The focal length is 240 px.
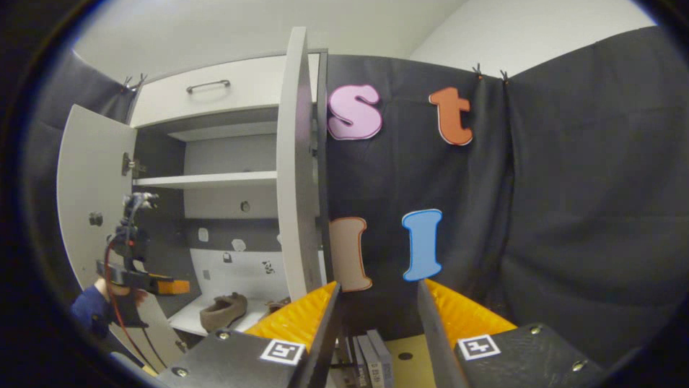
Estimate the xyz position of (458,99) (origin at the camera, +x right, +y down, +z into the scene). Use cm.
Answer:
(44.6, -43.2, 77.2)

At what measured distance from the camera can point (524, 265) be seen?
653 mm

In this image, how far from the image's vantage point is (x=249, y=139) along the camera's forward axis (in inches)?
26.91

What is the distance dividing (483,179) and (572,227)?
15.87 inches

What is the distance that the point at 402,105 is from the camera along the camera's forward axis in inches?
29.88

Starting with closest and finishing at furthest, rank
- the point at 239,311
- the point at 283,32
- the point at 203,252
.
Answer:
1. the point at 239,311
2. the point at 203,252
3. the point at 283,32

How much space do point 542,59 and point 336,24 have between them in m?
1.73

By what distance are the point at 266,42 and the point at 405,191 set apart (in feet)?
7.03

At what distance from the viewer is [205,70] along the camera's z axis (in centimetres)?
41.3

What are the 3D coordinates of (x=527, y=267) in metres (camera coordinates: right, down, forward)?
(0.679, 0.331, 0.632)

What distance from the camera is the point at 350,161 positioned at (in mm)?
736

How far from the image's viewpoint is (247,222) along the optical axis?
68.6 centimetres

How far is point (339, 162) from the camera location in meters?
0.73

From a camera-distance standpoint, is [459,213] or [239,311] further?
[459,213]

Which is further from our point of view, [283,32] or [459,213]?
[283,32]

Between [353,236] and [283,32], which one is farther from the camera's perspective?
[283,32]

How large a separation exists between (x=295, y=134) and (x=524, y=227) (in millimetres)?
901

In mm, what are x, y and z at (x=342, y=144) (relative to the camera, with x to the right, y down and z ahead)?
(-9, -183, 735)

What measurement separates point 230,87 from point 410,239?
2.395 ft

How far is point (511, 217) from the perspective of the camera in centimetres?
74.9

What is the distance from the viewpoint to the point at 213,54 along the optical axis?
166.8 centimetres

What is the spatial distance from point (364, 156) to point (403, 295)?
1.920 feet

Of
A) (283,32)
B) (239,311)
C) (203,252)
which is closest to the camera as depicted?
(239,311)
